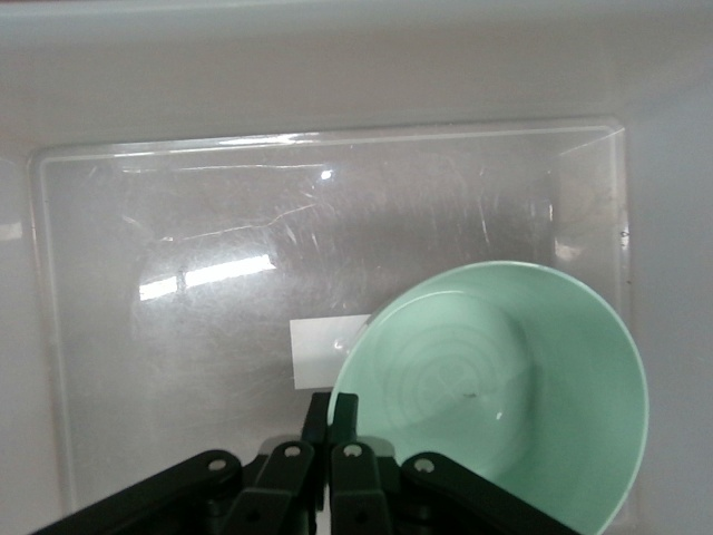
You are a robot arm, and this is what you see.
camera to the spot at pixel (309, 36) longer than camera to the tilted bowl at (501, 391)? Answer: No
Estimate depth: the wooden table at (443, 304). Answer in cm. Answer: Wooden table not found
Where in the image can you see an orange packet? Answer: Orange packet not found
